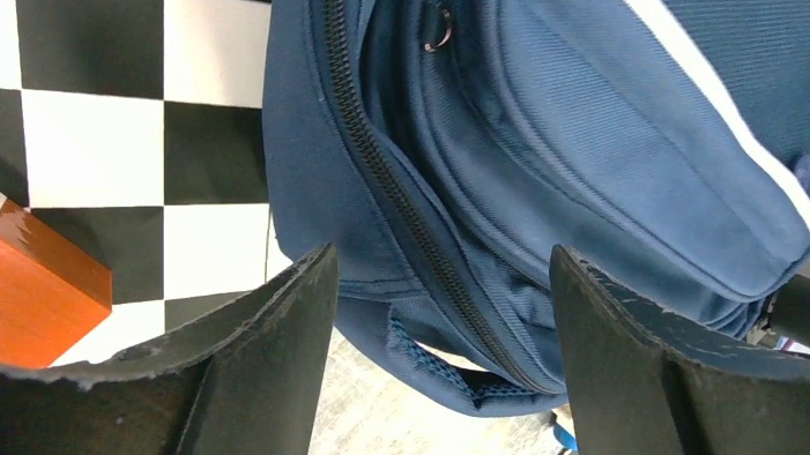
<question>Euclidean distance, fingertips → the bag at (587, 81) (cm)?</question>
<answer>6.7 centimetres</answer>
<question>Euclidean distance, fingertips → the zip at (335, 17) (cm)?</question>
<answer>7.2 centimetres</answer>
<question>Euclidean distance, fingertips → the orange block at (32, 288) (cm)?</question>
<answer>11.4 centimetres</answer>
